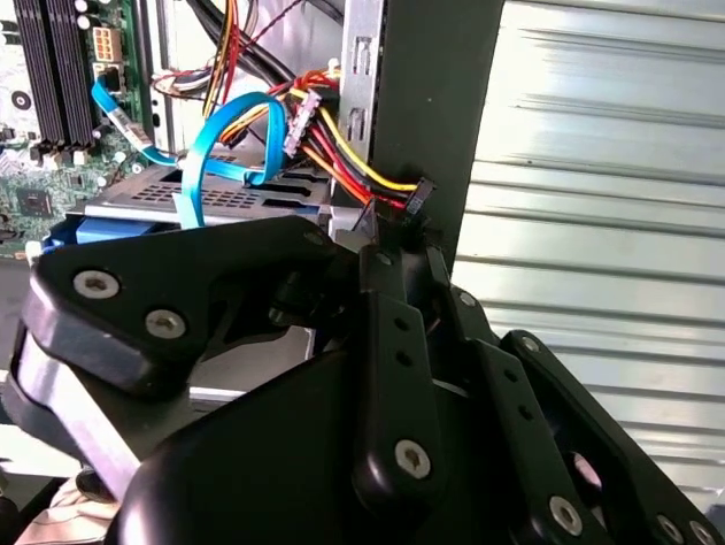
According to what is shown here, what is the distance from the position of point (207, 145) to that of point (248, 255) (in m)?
0.094

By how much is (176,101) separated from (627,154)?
12.94 inches

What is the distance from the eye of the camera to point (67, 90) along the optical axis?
0.975ft

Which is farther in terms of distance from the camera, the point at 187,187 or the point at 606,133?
the point at 606,133

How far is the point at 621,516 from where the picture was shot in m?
0.083

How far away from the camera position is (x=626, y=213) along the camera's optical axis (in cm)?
35.4

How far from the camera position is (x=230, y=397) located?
215 millimetres

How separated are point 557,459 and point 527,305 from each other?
0.332m

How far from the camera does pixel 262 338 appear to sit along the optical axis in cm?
10.8

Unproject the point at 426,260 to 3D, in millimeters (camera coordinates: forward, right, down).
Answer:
(143, 20, -4)

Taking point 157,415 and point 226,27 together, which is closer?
point 157,415

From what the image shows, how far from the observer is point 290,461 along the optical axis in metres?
0.064

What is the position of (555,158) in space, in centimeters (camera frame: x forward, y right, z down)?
(33.7, 14.3, -8.5)

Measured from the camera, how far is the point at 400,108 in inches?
6.09

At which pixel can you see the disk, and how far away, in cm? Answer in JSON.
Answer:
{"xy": [240, 202], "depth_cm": 22.5}

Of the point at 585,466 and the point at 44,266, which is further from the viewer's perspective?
the point at 585,466

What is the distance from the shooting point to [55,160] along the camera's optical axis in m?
0.304
